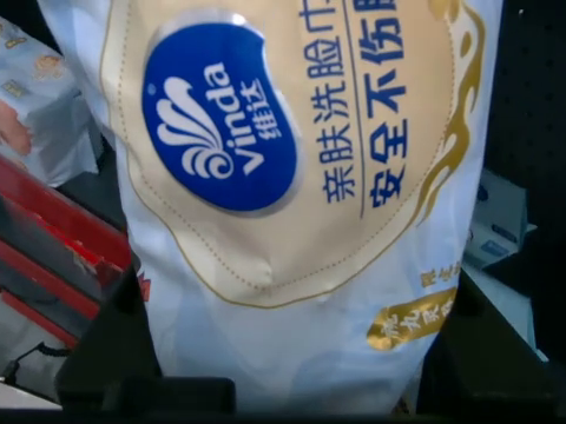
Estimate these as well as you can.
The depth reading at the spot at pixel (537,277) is 465 millimeters.
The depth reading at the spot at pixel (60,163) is 356 millimeters.
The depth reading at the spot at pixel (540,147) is 409 millimeters.
